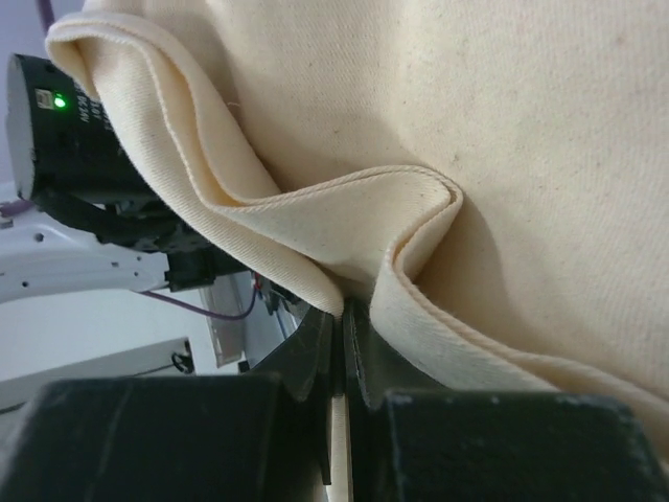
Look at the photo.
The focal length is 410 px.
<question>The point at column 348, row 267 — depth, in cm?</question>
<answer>Around 12.6 centimetres.</answer>
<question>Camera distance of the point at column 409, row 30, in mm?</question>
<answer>Maybe 100 millimetres.</answer>
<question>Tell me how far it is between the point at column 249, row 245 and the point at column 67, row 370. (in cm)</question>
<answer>The distance is about 203.3 centimetres.</answer>
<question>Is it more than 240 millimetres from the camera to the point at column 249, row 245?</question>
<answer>No.</answer>
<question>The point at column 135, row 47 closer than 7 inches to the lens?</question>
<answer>Yes.</answer>
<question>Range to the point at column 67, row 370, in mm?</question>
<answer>I'd estimate 1730 millimetres.</answer>
